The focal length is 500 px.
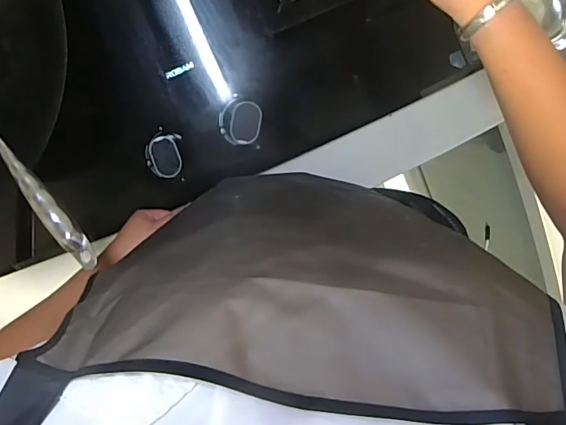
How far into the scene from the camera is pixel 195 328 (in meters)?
0.25

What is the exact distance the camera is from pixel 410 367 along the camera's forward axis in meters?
0.24

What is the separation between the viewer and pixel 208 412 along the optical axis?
224mm

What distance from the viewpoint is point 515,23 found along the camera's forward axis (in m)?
0.32

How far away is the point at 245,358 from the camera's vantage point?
0.24m

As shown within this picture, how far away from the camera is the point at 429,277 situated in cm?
28.9

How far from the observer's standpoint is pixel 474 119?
55.0 cm

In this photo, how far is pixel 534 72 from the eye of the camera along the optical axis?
0.32 meters

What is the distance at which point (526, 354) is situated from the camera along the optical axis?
0.24 meters
